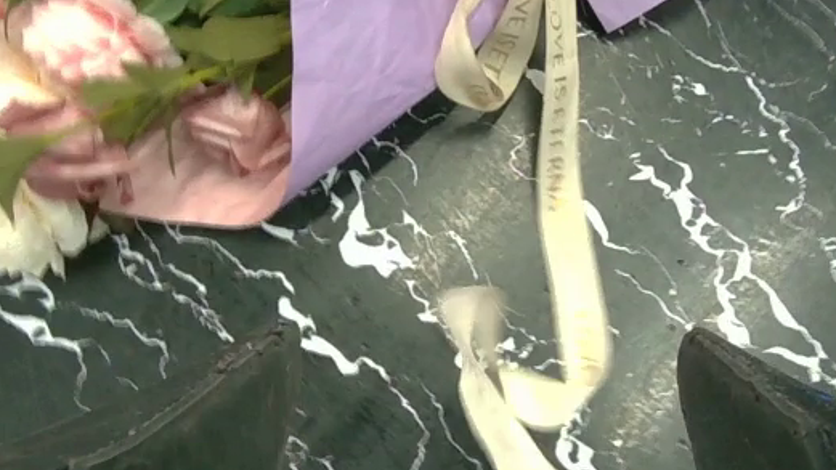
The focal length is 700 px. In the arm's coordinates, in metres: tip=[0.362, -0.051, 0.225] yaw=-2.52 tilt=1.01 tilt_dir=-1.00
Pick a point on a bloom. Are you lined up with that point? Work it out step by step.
Bloom: at (87, 34)
Going straight down, the gripper lands at: (463, 345)
Error right in the picture ≈ -0.145 m
Error up in the picture ≈ 0.116 m
Picture right, in the arm's axes = (cos(yaw), sin(yaw)) = (cos(-2.52), sin(-2.52)) = (-0.813, -0.582)
Picture up, in the arm's axes = (-sin(yaw), cos(yaw)) = (0.582, -0.813)
Move = error right × picture right + error up × picture up = -0.145 × (-0.813, -0.582) + 0.116 × (0.582, -0.813) = (0.185, -0.010) m
Target = tip + move = (0.362, -0.051) + (0.185, -0.010) = (0.547, -0.061) m
Distance to move = √(0.185² + (-0.010)²) = 0.185 m
Lined up (within 0.02 m)? 0.185 ≥ 0.02, so no
